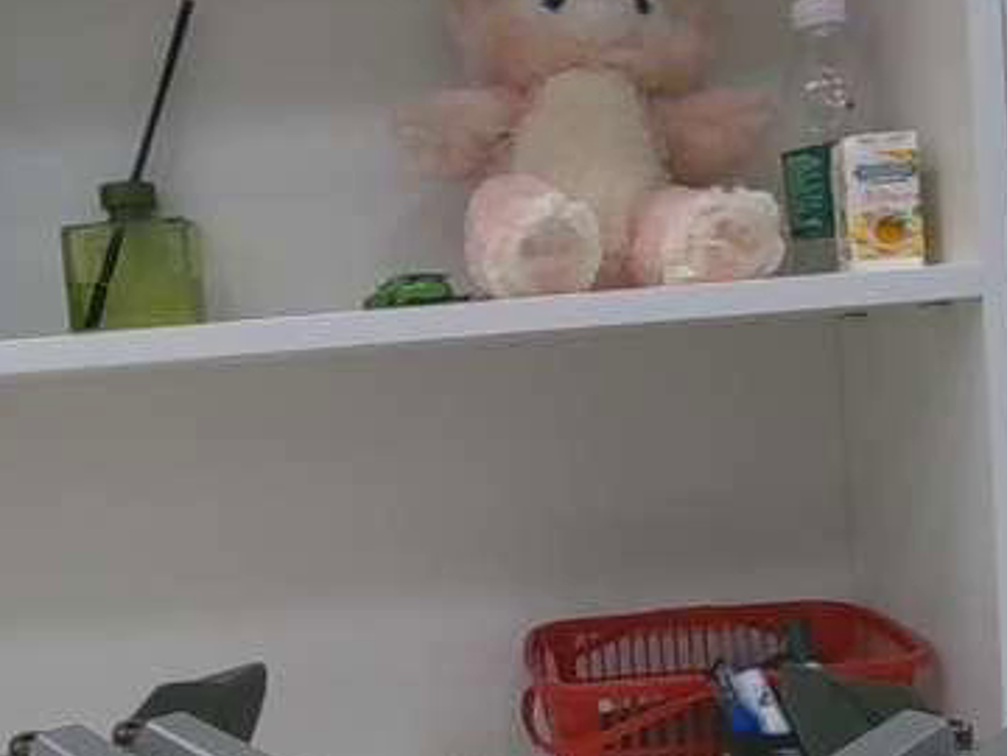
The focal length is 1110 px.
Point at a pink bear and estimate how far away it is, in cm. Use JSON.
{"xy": [591, 138], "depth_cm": 69.4}
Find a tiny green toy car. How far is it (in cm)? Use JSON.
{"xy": [429, 284], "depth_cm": 63.6}
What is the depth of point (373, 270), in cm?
80.6
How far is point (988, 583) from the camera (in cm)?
60.8
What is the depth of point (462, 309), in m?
0.58
